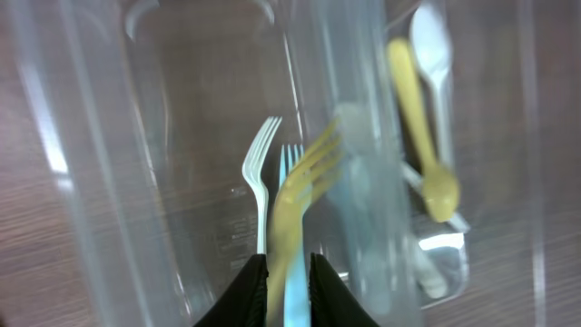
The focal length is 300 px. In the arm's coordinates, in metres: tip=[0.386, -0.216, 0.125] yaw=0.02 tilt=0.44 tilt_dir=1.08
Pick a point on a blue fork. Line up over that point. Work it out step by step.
Blue fork: at (297, 309)
Spot straight below the gripper: (250, 195)
Offset right in the picture ≈ 0.036 m
Offset up in the picture ≈ -0.089 m
Picture right, in the arm's axes = (cos(yaw), sin(yaw)) = (cos(0.02), sin(0.02)) = (1.000, 0.020)
Picture up, in the arm's axes = (-sin(yaw), cos(yaw)) = (-0.020, 1.000)
Move = offset right × picture right + offset up × picture up = 0.036 × (1.000, 0.020) + (-0.089) × (-0.020, 1.000) = (0.038, -0.088) m
New position = tip + move = (0.386, -0.216) + (0.038, -0.088) = (0.424, -0.304) m
Length of the move = √(0.038² + (-0.088)²) = 0.096 m
Lined up to begin with (within 0.02 m)? 0.096 ≥ 0.02, so no
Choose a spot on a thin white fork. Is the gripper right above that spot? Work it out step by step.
Thin white fork: at (252, 163)
Spot straight below the gripper: (250, 195)
Offset right in the picture ≈ 0.002 m
Offset up in the picture ≈ 0.024 m
Picture right, in the arm's axes = (cos(yaw), sin(yaw)) = (cos(0.02), sin(0.02)) = (1.000, 0.020)
Picture up, in the arm's axes = (-sin(yaw), cos(yaw)) = (-0.020, 1.000)
Move = offset right × picture right + offset up × picture up = 0.002 × (1.000, 0.020) + 0.024 × (-0.020, 1.000) = (0.002, 0.024) m
New position = tip + move = (0.386, -0.216) + (0.002, 0.024) = (0.388, -0.192) m
Length of the move = √(0.002² + 0.024²) = 0.024 m
Lined up (within 0.02 m)? 0.024 ≥ 0.02, so no
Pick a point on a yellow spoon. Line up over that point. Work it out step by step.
Yellow spoon: at (440, 187)
Spot straight below the gripper: (250, 195)
Offset right in the picture ≈ 0.158 m
Offset up in the picture ≈ 0.005 m
Picture right, in the arm's axes = (cos(yaw), sin(yaw)) = (cos(0.02), sin(0.02)) = (1.000, 0.020)
Picture up, in the arm's axes = (-sin(yaw), cos(yaw)) = (-0.020, 1.000)
Move = offset right × picture right + offset up × picture up = 0.158 × (1.000, 0.020) + 0.005 × (-0.020, 1.000) = (0.158, 0.008) m
New position = tip + move = (0.386, -0.216) + (0.158, 0.008) = (0.544, -0.208) m
Length of the move = √(0.158² + 0.008²) = 0.158 m
Lined up to begin with (within 0.02 m)? 0.158 ≥ 0.02, so no
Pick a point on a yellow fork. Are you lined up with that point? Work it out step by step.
Yellow fork: at (315, 173)
Spot straight below the gripper: (250, 195)
Offset right in the picture ≈ 0.050 m
Offset up in the picture ≈ 0.017 m
Picture right, in the arm's axes = (cos(yaw), sin(yaw)) = (cos(0.02), sin(0.02)) = (1.000, 0.020)
Picture up, in the arm's axes = (-sin(yaw), cos(yaw)) = (-0.020, 1.000)
Move = offset right × picture right + offset up × picture up = 0.050 × (1.000, 0.020) + 0.017 × (-0.020, 1.000) = (0.050, 0.018) m
New position = tip + move = (0.386, -0.216) + (0.050, 0.018) = (0.436, -0.198) m
Length of the move = √(0.050² + 0.018²) = 0.053 m
Lined up (within 0.02 m)? 0.053 ≥ 0.02, so no
